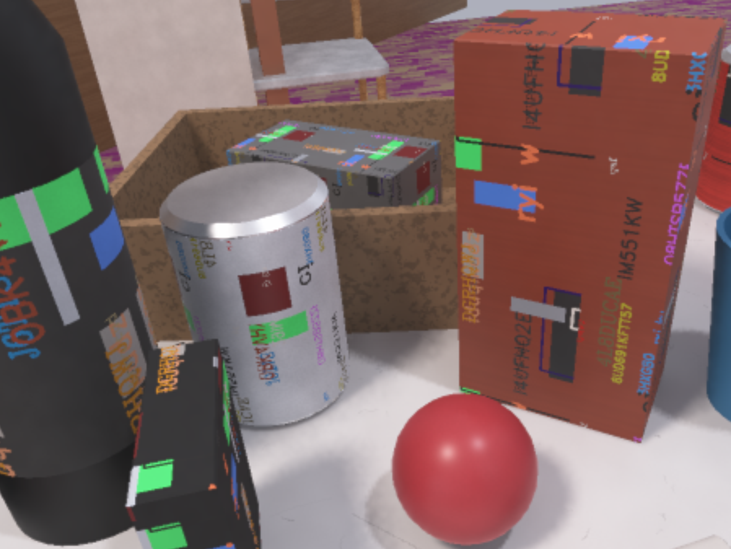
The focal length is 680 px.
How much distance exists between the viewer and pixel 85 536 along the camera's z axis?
0.934ft

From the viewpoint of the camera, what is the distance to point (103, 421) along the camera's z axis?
0.868ft

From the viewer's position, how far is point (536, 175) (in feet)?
0.868

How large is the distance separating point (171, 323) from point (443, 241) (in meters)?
0.163

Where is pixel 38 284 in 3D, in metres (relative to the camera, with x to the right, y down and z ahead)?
(-0.106, 0.003, 0.231)

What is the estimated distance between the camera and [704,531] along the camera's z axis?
0.260 metres

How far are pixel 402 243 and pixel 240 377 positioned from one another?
0.362 ft

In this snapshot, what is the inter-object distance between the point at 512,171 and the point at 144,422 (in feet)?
0.532

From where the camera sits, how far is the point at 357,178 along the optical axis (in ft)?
1.353

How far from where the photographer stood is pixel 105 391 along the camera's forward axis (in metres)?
0.261

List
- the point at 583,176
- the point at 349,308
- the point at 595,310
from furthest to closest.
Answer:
1. the point at 349,308
2. the point at 595,310
3. the point at 583,176

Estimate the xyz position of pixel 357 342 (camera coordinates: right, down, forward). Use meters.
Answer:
(-0.004, 0.039, 0.388)

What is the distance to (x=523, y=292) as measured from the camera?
0.966 feet

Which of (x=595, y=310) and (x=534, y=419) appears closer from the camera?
(x=595, y=310)

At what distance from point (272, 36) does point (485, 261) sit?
179.4 cm

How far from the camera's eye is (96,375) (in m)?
0.256

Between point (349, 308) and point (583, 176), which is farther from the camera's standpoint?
point (349, 308)
